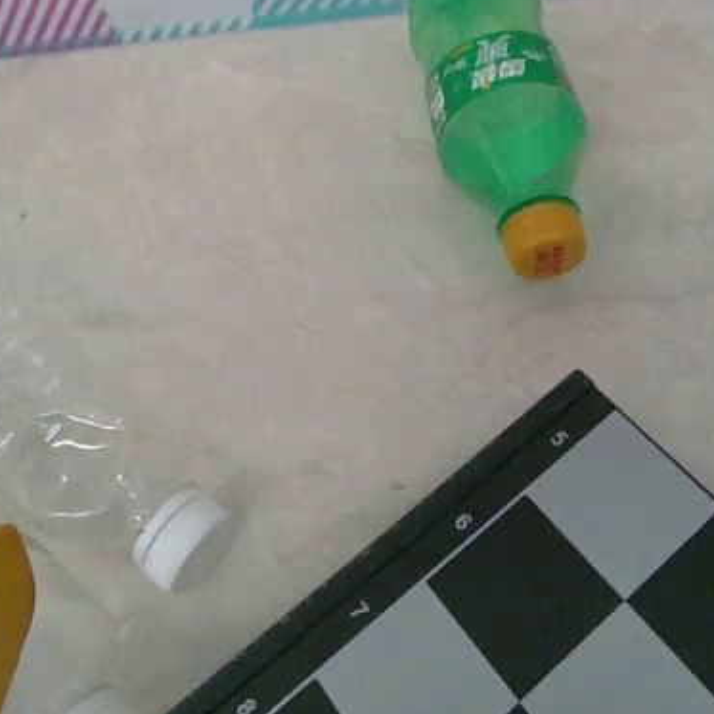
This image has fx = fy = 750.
Operator: Along the horizontal axis, is the yellow cap at x=542, y=236 left of the end effector?
A: No B: Yes
Robot: A
Operator: Tell me: left or right, which way does the green bottle at x=508, y=121 have to move in this photo to be in line with the gripper?
A: right B: left
Robot: B
Operator: To get the yellow cap at x=542, y=236 onto the green bottle at x=508, y=121, is the required image direction down or up?
A: up B: down
Robot: A
